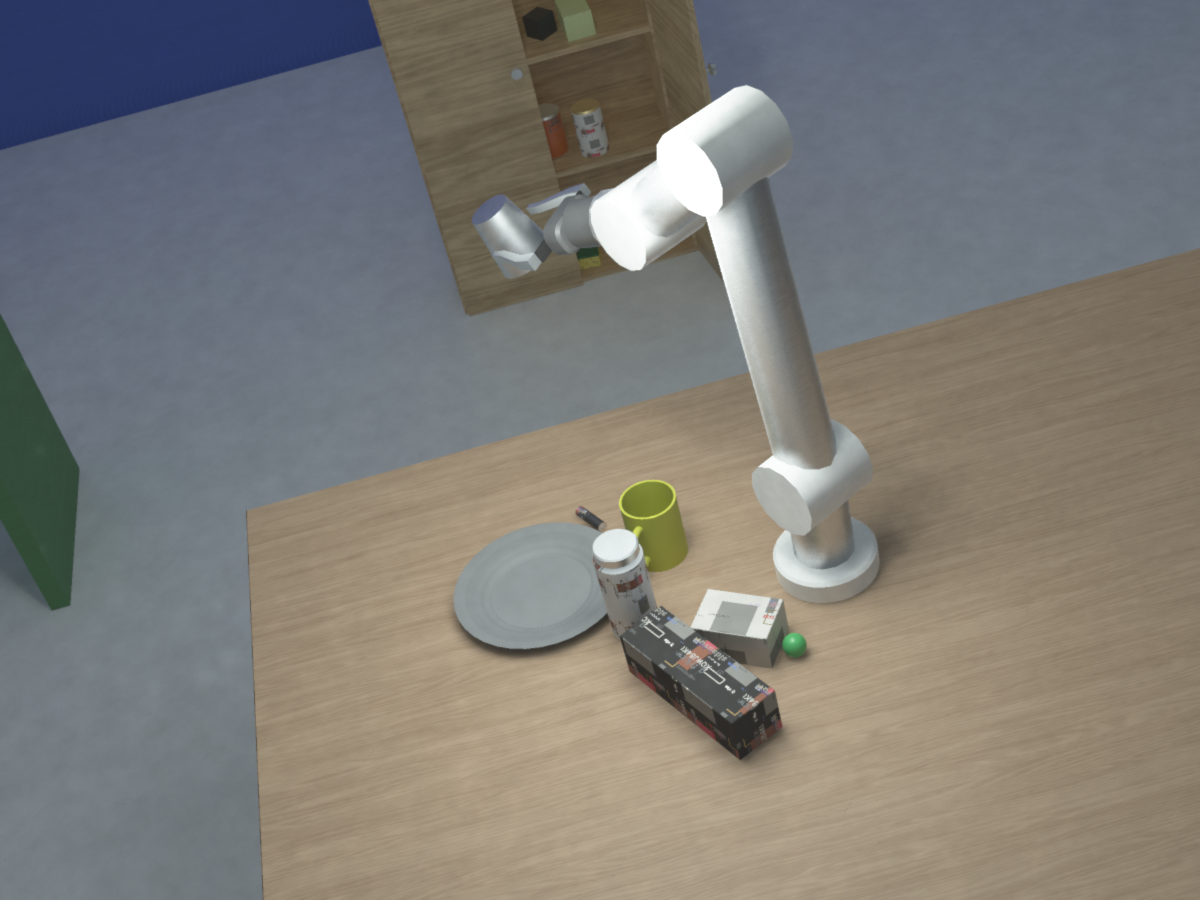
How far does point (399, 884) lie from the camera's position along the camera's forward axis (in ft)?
6.785

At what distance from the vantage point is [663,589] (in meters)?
2.337

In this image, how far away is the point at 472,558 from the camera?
242.6 cm

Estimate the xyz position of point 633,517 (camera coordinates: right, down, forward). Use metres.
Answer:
(0.042, 0.084, 2.309)

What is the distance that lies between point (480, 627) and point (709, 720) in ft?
1.190

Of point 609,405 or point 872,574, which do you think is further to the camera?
point 609,405

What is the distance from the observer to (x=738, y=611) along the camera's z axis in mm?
2208

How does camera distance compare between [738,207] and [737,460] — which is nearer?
[738,207]

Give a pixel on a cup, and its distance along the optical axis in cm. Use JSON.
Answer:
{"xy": [507, 231], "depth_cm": 241.8}

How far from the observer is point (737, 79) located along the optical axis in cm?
494.8

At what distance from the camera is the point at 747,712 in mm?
2072

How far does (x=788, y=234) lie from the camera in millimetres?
4354

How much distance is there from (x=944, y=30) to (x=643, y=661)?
10.446 ft

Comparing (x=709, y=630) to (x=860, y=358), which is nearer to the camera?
(x=709, y=630)

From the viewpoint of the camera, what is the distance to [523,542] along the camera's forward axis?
95.99 inches

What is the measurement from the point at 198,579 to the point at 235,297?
3.376 ft

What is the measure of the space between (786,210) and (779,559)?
2.271 meters

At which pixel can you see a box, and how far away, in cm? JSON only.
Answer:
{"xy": [743, 626], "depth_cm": 218.8}

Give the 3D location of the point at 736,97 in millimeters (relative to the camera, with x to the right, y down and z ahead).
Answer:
(144, -371, 1945)
